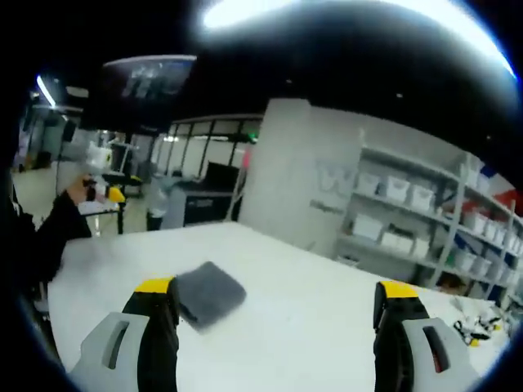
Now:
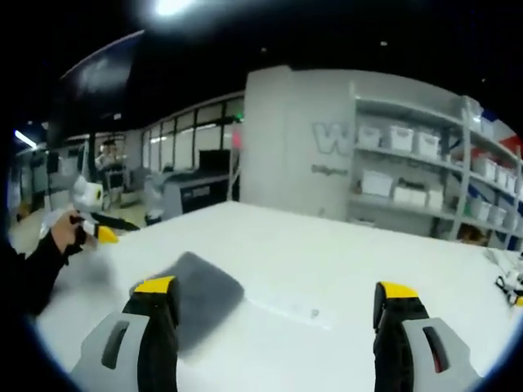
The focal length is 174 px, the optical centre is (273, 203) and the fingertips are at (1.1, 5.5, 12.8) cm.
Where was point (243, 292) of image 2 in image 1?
[246, 295]
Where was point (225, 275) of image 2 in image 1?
[233, 280]
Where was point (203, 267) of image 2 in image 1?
[218, 272]
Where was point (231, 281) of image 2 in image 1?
[238, 286]
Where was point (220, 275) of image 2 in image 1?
[231, 281]
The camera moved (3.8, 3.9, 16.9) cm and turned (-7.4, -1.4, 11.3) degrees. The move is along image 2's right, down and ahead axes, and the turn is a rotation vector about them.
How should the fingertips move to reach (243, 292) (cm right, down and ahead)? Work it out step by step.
Same point in image 1: (246, 295)
Lens distortion: too large to triangulate
Depth ≈ 30.5 cm
Right of the camera ≈ -5.8 cm
Down from the camera ≈ 17.6 cm
From the fingertips = (right, down, depth) − fingertips = (-5.8, 17.6, 30.5) − (1.1, 5.5, 12.8) = (-6.9, 12.1, 17.7) cm
Between the fingers? no
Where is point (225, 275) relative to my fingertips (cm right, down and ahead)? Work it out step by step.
Same point in image 1: (233, 280)
Lens distortion: too large to triangulate
Depth ≈ 31.6 cm
Right of the camera ≈ -9.6 cm
Down from the camera ≈ 14.5 cm
From the fingertips = (right, down, depth) − fingertips = (-9.6, 14.5, 31.6) − (1.1, 5.5, 12.8) = (-10.7, 9.0, 18.8) cm
Between the fingers? no
